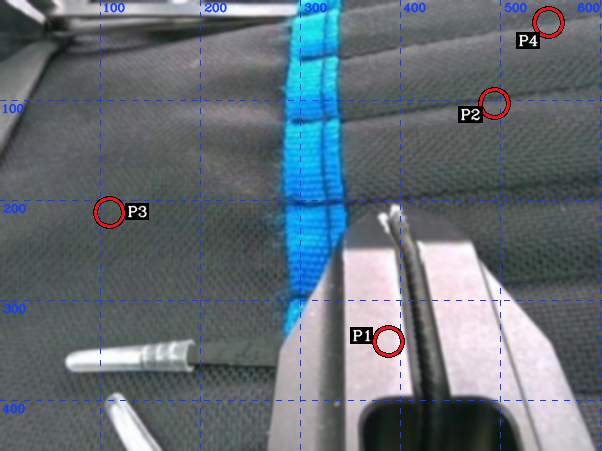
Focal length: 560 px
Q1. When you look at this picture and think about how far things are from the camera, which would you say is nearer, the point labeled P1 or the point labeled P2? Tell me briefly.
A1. The point labeled P1 is closer.

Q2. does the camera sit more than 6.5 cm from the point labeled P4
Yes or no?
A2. yes

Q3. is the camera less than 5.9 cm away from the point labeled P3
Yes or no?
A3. no

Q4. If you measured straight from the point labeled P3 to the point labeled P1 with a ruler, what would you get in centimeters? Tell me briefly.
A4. Straight line: 8.2 cm.

